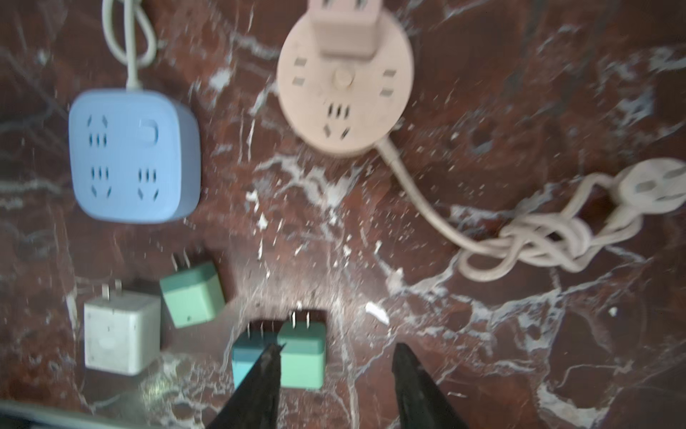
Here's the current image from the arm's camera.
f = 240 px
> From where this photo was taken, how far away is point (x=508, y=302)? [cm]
Estimated at 22 centimeters.
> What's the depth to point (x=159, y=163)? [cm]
I'd say 20 centimeters.
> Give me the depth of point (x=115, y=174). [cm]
It's about 20 centimeters away.
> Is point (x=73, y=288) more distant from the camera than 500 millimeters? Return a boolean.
False
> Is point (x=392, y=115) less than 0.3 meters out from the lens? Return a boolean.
True
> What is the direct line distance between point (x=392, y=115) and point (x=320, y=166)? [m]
Roughly 0.07 meters in a straight line.
